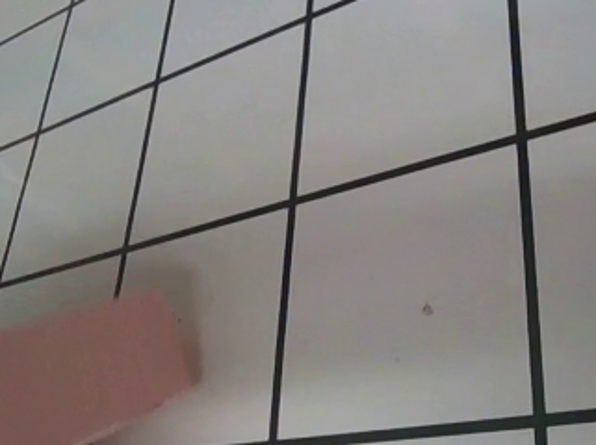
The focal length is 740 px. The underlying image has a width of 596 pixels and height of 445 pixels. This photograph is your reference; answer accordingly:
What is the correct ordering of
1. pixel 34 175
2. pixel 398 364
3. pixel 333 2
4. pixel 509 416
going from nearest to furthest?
pixel 509 416
pixel 398 364
pixel 333 2
pixel 34 175

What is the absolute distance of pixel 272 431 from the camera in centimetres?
26.5

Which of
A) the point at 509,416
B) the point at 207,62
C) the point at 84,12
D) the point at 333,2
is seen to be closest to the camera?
the point at 509,416

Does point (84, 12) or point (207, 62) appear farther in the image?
point (84, 12)

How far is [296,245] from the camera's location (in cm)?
29.7

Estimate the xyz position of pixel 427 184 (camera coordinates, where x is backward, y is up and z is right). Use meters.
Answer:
(-0.270, 0.014, 0.048)

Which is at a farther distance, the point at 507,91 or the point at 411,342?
the point at 507,91

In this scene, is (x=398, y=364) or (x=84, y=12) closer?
(x=398, y=364)

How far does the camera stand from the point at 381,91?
304 millimetres

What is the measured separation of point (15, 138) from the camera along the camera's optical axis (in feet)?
1.570

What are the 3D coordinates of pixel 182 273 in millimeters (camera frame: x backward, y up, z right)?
(-331, -23, -50)

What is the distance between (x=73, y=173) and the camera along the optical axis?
1.384 ft

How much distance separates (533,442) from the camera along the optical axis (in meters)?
0.205

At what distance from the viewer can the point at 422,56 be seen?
0.981 feet

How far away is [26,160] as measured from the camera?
1.507 ft

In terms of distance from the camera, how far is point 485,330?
23.0 centimetres

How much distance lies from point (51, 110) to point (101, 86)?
0.044 metres

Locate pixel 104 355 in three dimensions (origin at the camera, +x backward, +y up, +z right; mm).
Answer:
(-264, -47, -67)

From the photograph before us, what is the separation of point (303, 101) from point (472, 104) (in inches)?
3.40

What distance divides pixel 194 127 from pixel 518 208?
185 millimetres

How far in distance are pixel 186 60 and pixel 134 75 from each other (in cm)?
4.1

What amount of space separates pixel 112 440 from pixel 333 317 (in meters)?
0.115

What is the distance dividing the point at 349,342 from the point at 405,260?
0.116ft
